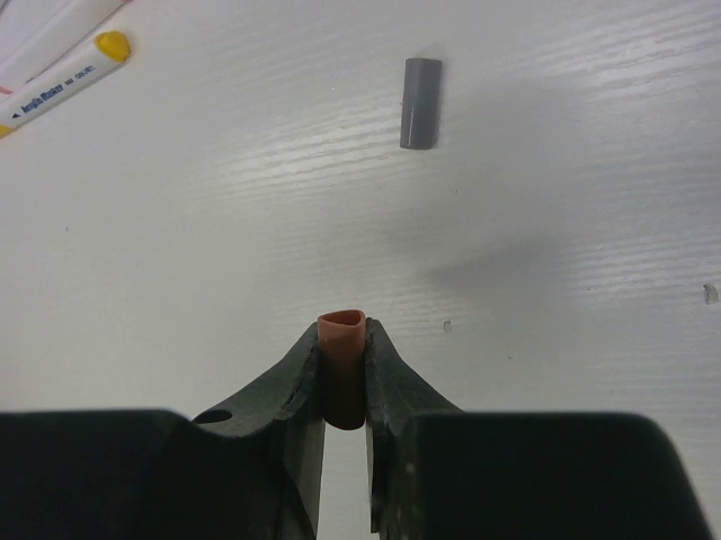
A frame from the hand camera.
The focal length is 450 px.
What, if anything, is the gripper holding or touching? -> The gripper is holding a small orange-brown cylindrical piece between its fingers.
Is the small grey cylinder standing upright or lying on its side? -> Lying on its side
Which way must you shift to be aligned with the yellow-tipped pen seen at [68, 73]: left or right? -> left
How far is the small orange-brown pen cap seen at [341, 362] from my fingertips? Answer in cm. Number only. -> 3.2
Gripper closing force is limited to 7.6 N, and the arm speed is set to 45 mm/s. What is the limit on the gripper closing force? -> 7.6 N
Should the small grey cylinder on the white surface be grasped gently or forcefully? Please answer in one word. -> Gently
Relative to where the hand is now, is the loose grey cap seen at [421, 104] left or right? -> right
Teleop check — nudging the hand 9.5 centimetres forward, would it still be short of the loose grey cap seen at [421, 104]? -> no
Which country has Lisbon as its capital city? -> Portugal
